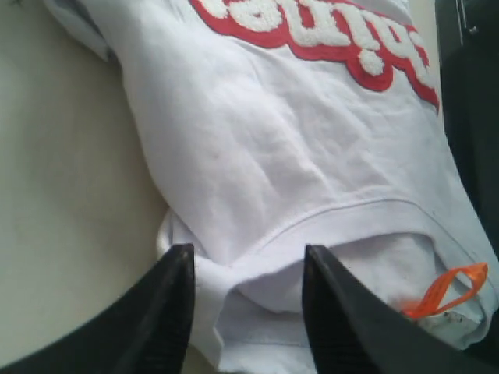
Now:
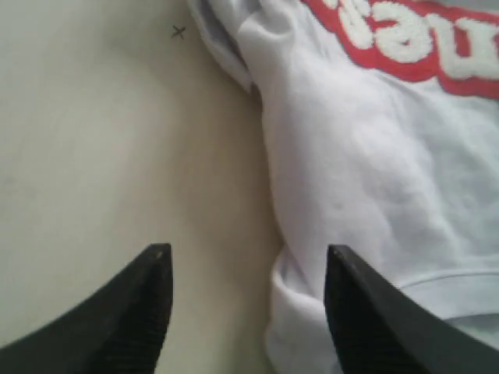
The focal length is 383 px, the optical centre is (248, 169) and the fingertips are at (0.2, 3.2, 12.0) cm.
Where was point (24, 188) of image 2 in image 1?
out of view
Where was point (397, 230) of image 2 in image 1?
[273, 176]
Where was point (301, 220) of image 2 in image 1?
[179, 174]
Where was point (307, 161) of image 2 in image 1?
[175, 114]
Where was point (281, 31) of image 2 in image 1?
out of view
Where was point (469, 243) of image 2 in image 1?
[339, 182]
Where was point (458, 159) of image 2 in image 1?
[316, 112]
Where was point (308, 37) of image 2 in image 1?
out of view
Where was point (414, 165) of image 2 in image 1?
[278, 117]
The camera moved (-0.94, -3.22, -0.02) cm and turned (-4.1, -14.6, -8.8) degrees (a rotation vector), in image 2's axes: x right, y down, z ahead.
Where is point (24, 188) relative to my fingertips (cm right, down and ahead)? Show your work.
In image 1: out of view, so can't triangulate
Estimated depth ≈ 15.7 cm
Right of the camera = (x - centre x) * depth / focal length = (24 - 248) * 15.7 / 383 = -9.2 cm
Down from the camera = (y - centre y) * depth / focal length = (188 - 169) * 15.7 / 383 = 0.8 cm
Offset = (right, down, depth) - fingertips = (-9.2, 0.8, 15.7) - (0.2, 3.2, 12.0) = (-9.4, -2.4, 3.7) cm
Between the fingers? no
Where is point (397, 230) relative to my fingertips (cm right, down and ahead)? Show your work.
In image 1: (273, 176)
Lens distortion: small
Without the rotation = (273, 176) rotated by (4.1, 14.6, 8.8) degrees = (375, 160)
Shift in y = 160 - 230 = -70 px
Pixels from centre = 160 - 169 = -9 px
Depth = (focal length * move down - pixels from centre * move ahead) / shift = (383 * (-3.22) - (-9) * (-0.02)) / (-70) = (-1233.26 - 0.18) / (-70) = -1233.44 / (-70) = 17.6 cm
Right of the camera = (x - centre x) * depth / focal length = (397 - 248) * 17.6 / 383 = 6.8 cm
Down from the camera = (y - centre y) * depth / focal length = (230 - 169) * 17.6 / 383 = 2.8 cm
Offset = (right, down, depth) - fingertips = (6.8, 2.8, 17.6) - (0.2, 3.2, 12.0) = (6.6, -0.4, 5.6) cm
Between the fingers? no
